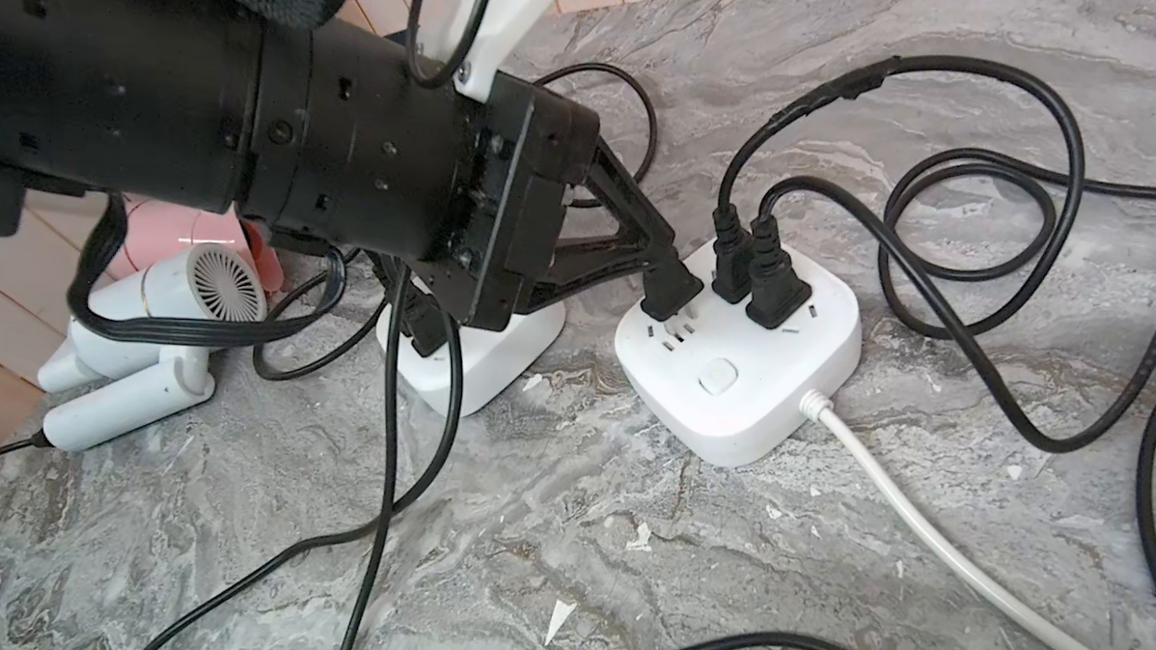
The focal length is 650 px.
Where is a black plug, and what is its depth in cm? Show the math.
Pixel: (729, 234)
Opposite edges: (731, 303), (733, 206)
Size in pixels = sqrt((733 - 731)^2 + (303 - 206)^2) = 97 px
Actual size: about 4.3 cm
Depth = focal length * actual size / size in pixels = 650 * 4.3 / 97 = 28.8 cm
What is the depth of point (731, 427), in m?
0.279
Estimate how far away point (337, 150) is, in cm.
17.1
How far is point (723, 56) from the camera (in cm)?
48.4
